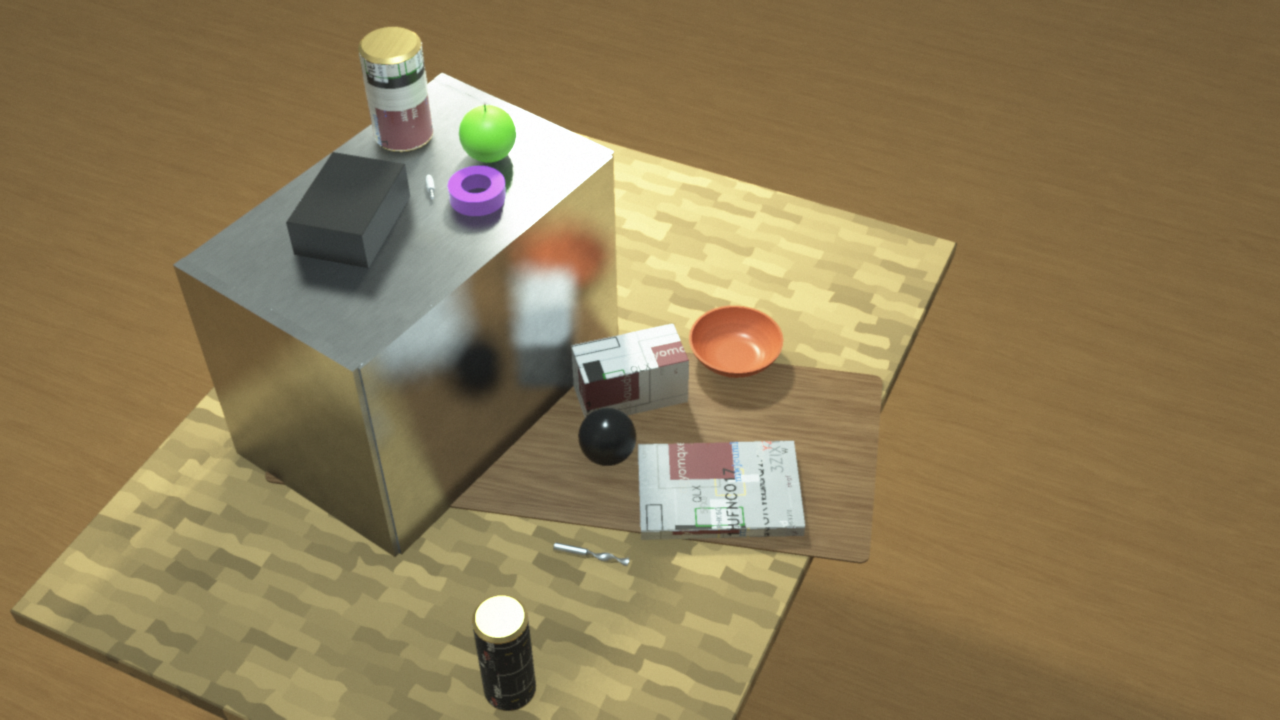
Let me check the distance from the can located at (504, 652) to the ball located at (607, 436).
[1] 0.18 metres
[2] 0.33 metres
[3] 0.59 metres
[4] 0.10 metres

2

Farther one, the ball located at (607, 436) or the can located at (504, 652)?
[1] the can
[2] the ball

2

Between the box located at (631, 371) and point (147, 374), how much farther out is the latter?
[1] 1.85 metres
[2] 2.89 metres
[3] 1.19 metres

3

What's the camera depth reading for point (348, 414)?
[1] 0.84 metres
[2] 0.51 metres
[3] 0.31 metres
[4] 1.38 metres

4

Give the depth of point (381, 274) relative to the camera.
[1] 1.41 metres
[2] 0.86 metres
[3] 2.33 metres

1

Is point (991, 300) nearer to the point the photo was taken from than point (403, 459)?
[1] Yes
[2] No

2

